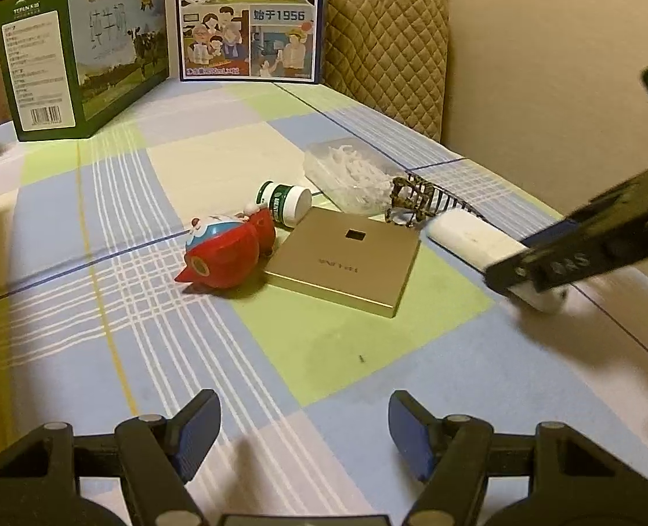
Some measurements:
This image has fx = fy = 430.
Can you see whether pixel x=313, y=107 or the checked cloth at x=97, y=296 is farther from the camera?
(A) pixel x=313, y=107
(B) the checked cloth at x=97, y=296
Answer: A
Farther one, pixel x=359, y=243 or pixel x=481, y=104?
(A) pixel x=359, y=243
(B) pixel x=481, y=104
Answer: B
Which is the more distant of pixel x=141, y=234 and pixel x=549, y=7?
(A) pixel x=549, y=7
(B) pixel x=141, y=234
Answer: A
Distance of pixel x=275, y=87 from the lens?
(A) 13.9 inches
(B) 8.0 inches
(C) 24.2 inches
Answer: C
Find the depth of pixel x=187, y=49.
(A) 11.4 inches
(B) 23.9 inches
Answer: B
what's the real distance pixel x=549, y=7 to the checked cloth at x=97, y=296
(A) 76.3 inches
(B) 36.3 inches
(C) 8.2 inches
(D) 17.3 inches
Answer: B
